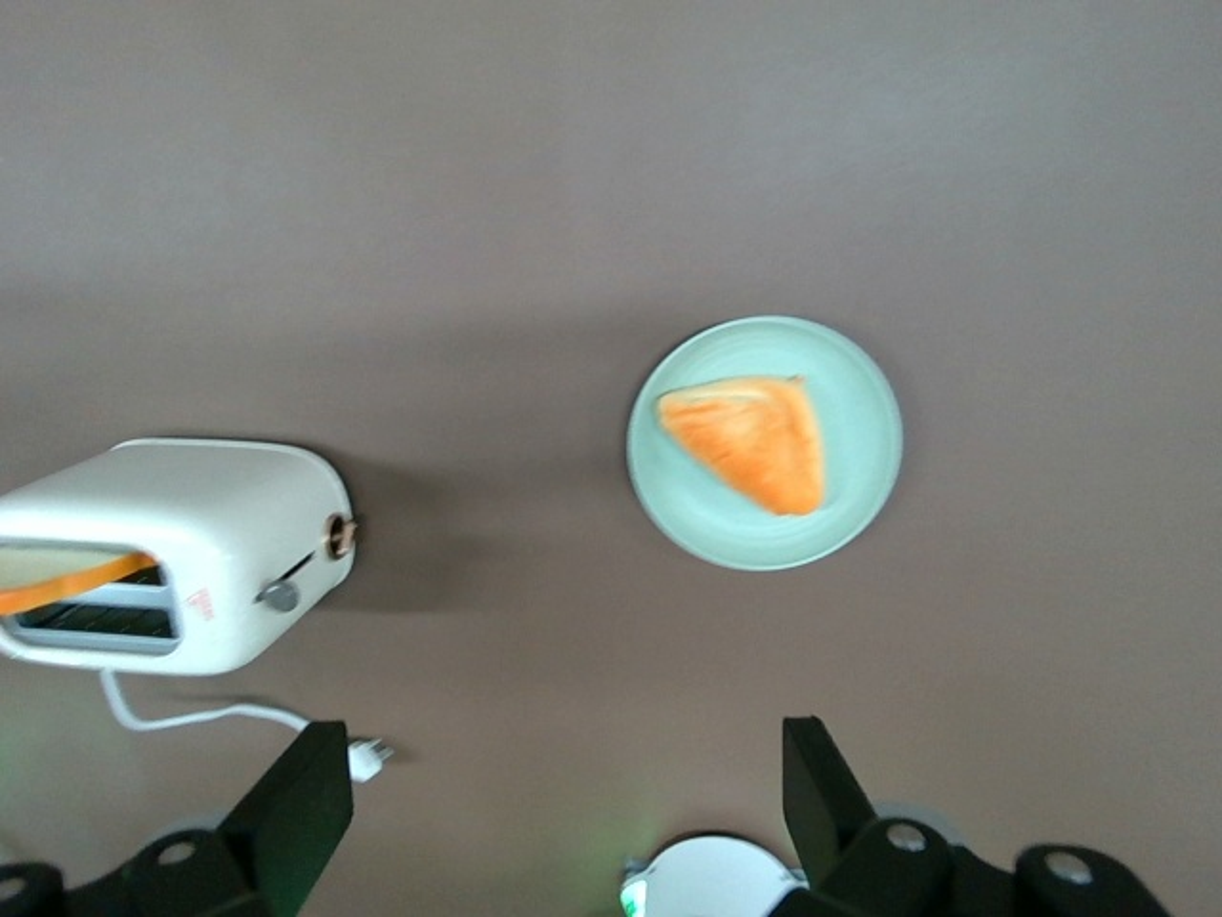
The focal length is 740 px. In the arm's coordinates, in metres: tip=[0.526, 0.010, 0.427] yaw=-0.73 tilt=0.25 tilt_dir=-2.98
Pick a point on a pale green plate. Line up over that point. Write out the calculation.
Pale green plate: pixel (711, 520)
Where the gripper would land: (695, 352)
Offset right in the image ~ 0.014 m
Offset up in the image ~ -0.134 m
Image right, in the arm's axes = (cos(yaw), sin(yaw)) = (cos(-0.73), sin(-0.73)) = (0.745, -0.667)
Image up, in the arm's axes = (-sin(yaw), cos(yaw)) = (0.667, 0.745)
Move = offset right * image right + offset up * image up = 0.014 * (0.745, -0.667) + (-0.134) * (0.667, 0.745) = (-0.079, -0.109) m
Goal = tip + move = (0.526, 0.010) + (-0.079, -0.109) = (0.447, -0.099) m
Length of the move = sqrt((-0.079)**2 + (-0.109)**2) = 0.135 m
Lined up to begin with (within 0.02 m)? 0.135 >= 0.02, so no
